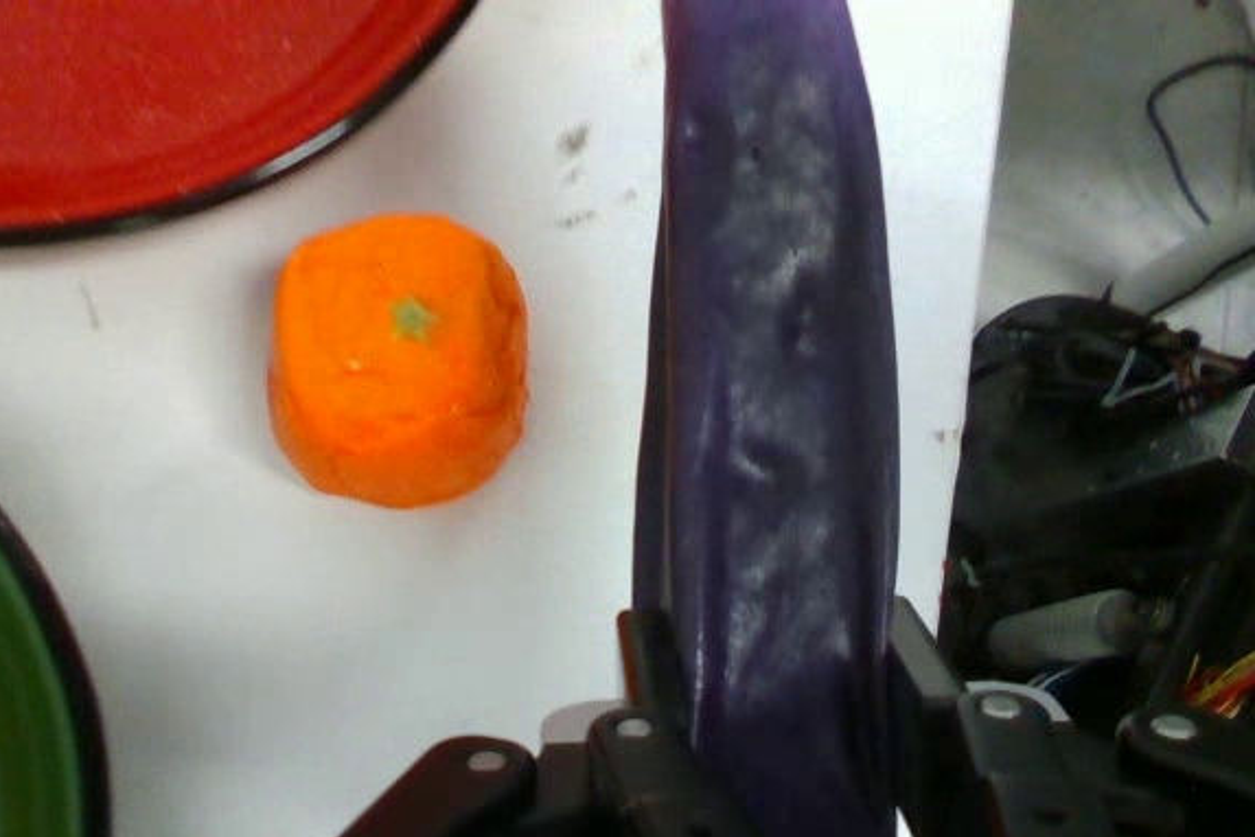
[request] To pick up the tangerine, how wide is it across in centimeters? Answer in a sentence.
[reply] The real-world width of the tangerine is close to 5.2cm.
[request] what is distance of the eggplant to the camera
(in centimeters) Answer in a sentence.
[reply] Measured from the camera, the eggplant is 18.2cm away.
